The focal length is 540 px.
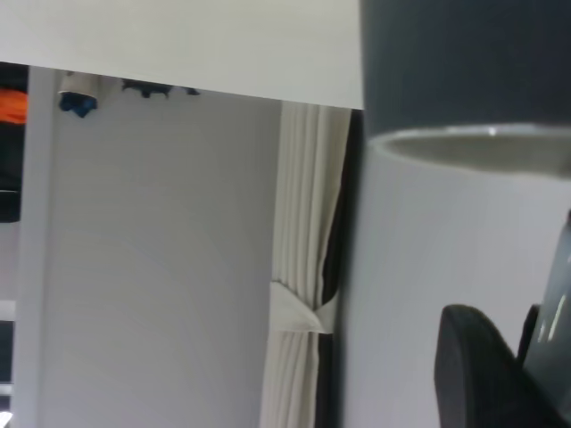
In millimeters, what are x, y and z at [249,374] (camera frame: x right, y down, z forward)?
(-109, 398, 1418)

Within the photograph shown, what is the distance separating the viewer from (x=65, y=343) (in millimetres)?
1374

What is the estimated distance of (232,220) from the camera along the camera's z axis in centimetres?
141.0

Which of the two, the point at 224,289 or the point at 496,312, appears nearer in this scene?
the point at 496,312

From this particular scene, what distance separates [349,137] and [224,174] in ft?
1.209

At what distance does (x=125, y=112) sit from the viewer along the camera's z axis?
54.75 inches

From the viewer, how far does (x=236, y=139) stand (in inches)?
55.52

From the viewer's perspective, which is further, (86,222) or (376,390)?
(86,222)

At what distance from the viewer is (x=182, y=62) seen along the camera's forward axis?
19.81 inches

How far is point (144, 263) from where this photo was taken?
4.568 ft

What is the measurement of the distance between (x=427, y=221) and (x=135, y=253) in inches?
33.51

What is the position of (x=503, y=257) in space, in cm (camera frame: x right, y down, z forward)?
(22.7, 3.9, 59.0)

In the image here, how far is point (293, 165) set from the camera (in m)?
1.228

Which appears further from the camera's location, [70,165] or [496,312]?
[70,165]

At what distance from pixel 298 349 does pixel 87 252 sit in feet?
1.942

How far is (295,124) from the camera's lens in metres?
1.236

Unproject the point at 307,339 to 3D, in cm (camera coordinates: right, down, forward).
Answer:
(3.5, 26.1, 120.0)

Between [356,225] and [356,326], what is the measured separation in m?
0.207

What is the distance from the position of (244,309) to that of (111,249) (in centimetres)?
36.9

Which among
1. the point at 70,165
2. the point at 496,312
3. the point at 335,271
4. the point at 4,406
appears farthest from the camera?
the point at 4,406

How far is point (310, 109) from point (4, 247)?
181.5cm

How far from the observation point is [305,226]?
1194 millimetres

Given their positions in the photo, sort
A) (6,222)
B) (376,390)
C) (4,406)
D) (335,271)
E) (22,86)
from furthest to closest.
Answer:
(22,86), (6,222), (4,406), (335,271), (376,390)
